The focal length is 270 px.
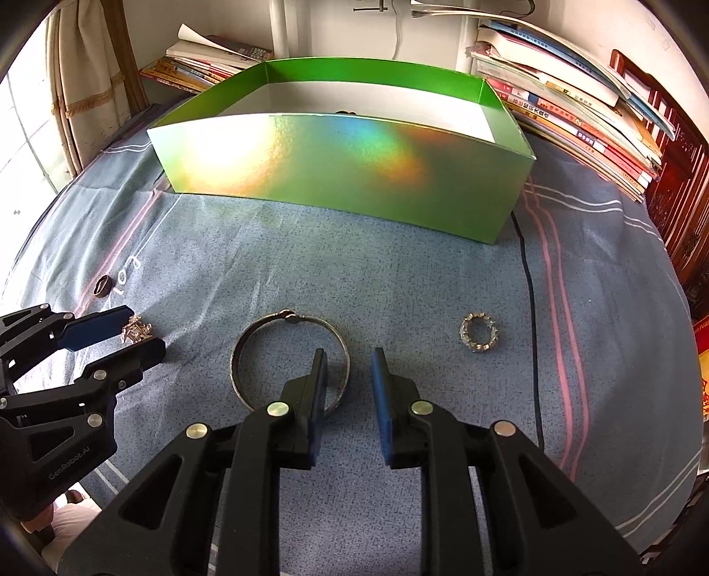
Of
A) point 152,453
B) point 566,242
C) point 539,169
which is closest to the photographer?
point 152,453

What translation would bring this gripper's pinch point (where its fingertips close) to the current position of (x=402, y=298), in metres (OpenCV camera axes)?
(0.027, -0.031, 0.019)

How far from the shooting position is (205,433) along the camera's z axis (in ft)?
0.20

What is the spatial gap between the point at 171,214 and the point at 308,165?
0.438ft

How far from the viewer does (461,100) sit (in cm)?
24.0

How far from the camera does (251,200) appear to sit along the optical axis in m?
0.19

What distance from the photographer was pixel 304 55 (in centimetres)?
41.7

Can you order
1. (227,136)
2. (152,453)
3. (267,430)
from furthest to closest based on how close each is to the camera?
(227,136) > (152,453) > (267,430)

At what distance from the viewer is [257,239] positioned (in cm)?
17.3

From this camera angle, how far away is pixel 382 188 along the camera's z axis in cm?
15.6

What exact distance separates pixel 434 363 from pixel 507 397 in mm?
44

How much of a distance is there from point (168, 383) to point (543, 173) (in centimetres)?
36.7

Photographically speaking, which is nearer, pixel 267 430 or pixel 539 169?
pixel 267 430

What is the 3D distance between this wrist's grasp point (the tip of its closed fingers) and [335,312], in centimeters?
3.0

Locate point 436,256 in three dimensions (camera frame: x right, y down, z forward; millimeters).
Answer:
(54, -20, 163)

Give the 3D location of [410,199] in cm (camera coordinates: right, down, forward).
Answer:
(3.6, -5.4, 15.7)

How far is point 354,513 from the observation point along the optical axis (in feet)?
0.29

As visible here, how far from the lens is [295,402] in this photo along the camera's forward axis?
0.274ft

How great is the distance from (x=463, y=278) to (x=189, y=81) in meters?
0.60

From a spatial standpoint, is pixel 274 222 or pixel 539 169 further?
pixel 539 169

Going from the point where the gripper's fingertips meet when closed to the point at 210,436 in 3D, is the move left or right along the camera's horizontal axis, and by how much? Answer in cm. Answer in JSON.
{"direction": "left", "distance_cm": 4.1}

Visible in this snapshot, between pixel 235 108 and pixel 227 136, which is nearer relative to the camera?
pixel 227 136

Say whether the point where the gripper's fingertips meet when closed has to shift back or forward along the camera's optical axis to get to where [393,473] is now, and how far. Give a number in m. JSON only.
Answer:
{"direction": "back", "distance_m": 0.030}

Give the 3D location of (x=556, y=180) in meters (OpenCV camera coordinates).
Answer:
(0.220, -0.116, 0.213)

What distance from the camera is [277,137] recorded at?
0.14 metres

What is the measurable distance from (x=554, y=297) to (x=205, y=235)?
246mm

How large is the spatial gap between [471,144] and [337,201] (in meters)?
0.09
